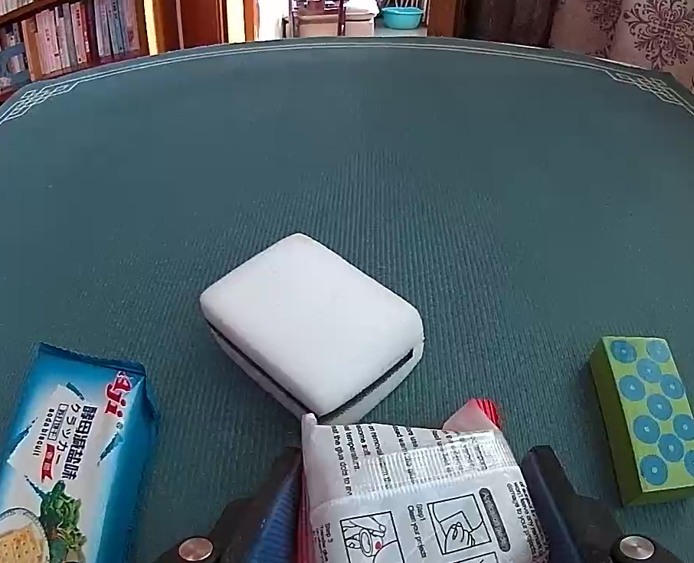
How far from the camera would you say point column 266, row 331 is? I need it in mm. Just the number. 137
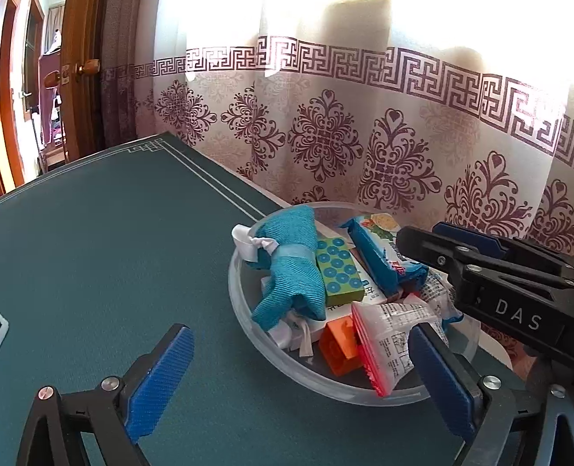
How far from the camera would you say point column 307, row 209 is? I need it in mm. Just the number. 224
